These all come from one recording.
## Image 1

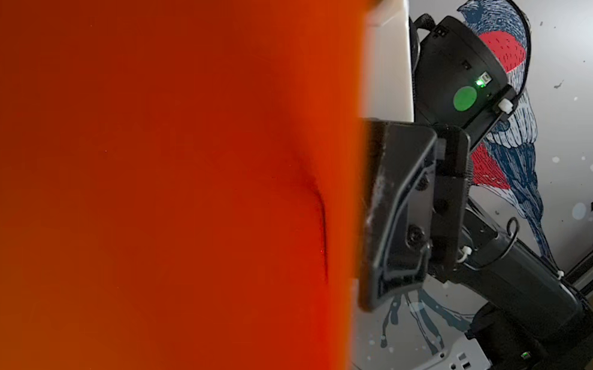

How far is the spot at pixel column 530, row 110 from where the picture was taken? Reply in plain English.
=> The camera is separated from the spot at pixel column 530, row 110 by 611 mm.
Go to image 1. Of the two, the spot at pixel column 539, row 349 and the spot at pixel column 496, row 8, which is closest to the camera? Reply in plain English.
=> Between the spot at pixel column 539, row 349 and the spot at pixel column 496, row 8, the one more in the foreground is the spot at pixel column 539, row 349.
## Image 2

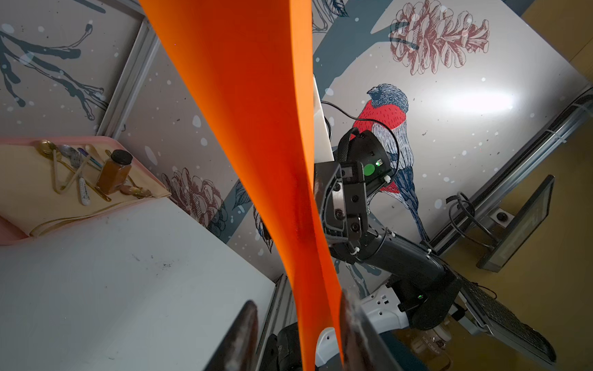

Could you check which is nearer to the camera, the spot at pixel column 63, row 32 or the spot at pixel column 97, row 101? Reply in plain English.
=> In this photo, of the spot at pixel column 63, row 32 and the spot at pixel column 97, row 101, the one closer to the camera is the spot at pixel column 63, row 32.
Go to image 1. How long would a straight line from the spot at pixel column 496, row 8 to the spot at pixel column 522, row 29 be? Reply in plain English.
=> The straight-line distance between the spot at pixel column 496, row 8 and the spot at pixel column 522, row 29 is 49 mm.
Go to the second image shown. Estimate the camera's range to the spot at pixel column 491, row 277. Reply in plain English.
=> In camera coordinates, the spot at pixel column 491, row 277 has a depth of 756 mm.
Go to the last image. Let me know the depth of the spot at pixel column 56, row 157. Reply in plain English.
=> The scene depth at the spot at pixel column 56, row 157 is 580 mm.
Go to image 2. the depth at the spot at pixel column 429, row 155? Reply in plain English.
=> The camera sees the spot at pixel column 429, row 155 at a depth of 649 mm.
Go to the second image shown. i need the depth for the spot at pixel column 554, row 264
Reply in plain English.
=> From where the picture was taken, the spot at pixel column 554, row 264 is about 716 mm away.
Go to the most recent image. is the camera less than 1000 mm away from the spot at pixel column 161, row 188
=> Yep
